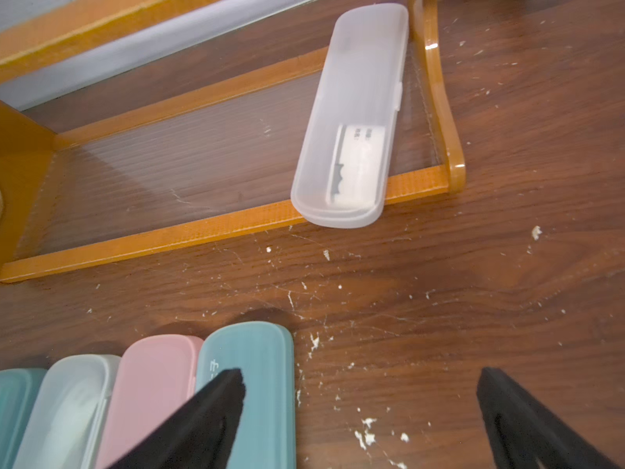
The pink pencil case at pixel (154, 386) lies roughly 201 mm from the fingertips.
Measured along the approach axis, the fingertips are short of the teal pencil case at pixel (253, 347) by 80 mm.
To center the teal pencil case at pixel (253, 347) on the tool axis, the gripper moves 73 mm to the left and 73 mm down.
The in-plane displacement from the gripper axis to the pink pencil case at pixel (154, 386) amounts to 155 mm to the left and 106 mm down.
